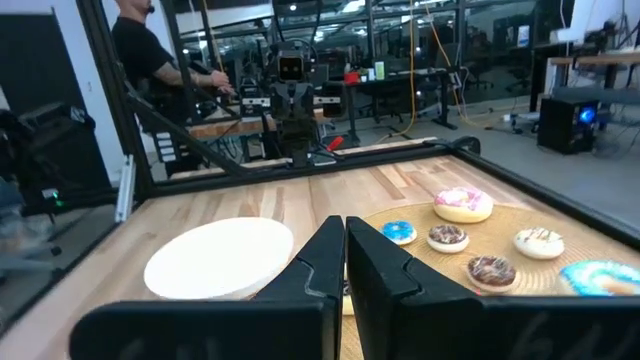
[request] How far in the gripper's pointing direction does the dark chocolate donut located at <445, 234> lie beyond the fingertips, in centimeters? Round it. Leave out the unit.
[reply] 27
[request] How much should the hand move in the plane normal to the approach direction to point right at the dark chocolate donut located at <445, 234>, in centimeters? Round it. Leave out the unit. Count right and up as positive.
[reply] 15, -16
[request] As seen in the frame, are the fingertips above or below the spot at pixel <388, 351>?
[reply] above
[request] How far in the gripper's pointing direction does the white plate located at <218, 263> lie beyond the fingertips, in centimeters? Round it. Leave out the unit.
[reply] 28
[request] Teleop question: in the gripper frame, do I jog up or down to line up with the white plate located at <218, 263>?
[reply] down
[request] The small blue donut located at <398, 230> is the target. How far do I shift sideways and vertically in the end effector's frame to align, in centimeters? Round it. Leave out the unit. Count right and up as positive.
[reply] 10, -17
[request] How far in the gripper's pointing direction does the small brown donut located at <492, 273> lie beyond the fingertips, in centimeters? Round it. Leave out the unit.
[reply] 18
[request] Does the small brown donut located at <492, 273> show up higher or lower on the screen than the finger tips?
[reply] lower
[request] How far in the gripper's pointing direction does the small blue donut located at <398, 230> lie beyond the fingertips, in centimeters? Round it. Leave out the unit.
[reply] 30
